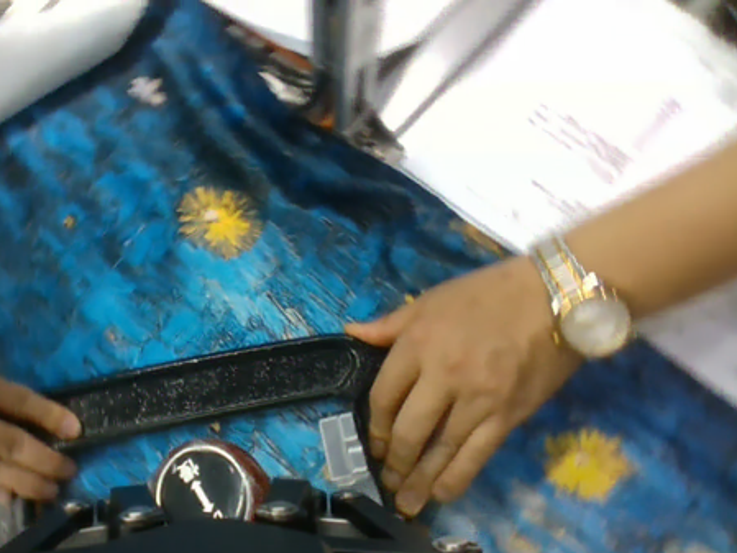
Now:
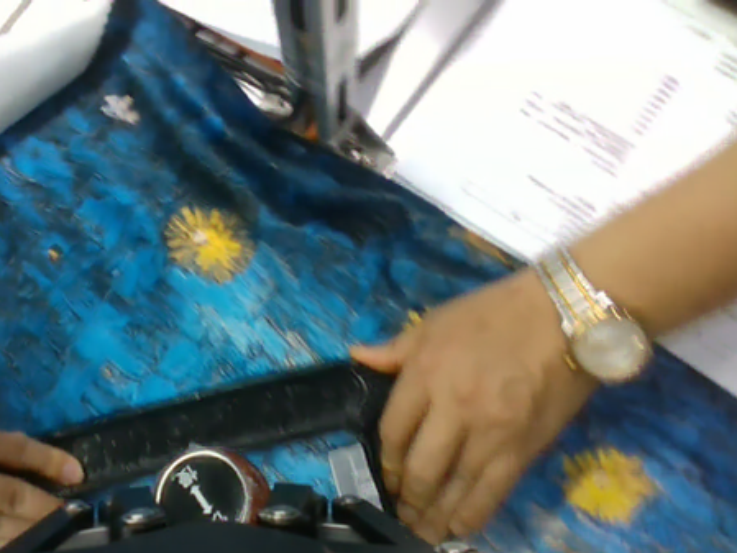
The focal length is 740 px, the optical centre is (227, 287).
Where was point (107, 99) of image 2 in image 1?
[136, 80]
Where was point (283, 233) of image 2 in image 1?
[291, 215]
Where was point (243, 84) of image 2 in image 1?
[267, 77]
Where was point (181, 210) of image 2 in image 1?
[195, 189]
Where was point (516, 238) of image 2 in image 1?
[513, 234]
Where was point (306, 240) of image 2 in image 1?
[312, 222]
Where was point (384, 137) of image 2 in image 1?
[396, 134]
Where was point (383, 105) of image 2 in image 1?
[397, 107]
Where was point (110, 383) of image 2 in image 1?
[113, 346]
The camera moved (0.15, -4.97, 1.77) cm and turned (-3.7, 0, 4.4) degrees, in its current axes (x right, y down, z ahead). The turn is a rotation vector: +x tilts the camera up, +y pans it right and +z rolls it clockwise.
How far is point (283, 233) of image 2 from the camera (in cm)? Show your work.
In image 1: (291, 215)
Lens distortion: small
Corrected for the turn = (291, 215) rotated by (3.7, 0, -4.4) degrees = (284, 162)
Disparity in y = 162 − 233 = -71 px
Pixels from centre = 162 − 287 = -125 px
Depth = (focal length × move down − pixels from centre × move ahead) ÷ disparity = (740 × (-4.97) − (-125) × 1.77) ÷ (-71) = (-3677.8 − (-221.25)) ÷ (-71) = -3456.55 ÷ (-71) = 48.7 cm
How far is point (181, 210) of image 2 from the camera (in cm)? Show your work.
In image 1: (195, 189)
Lens distortion: small
Corrected for the turn = (195, 189) rotated by (3.7, 0, -4.4) degrees = (185, 143)
Disparity in y = 143 − 210 = -67 px
Pixels from centre = 143 − 287 = -144 px
Depth = (focal length × move down − pixels from centre × move ahead) ÷ disparity = (740 × (-4.97) − (-144) × 1.77) ÷ (-67) = (-3677.8 − (-254.88)) ÷ (-67) = -3422.92 ÷ (-67) = 51.1 cm
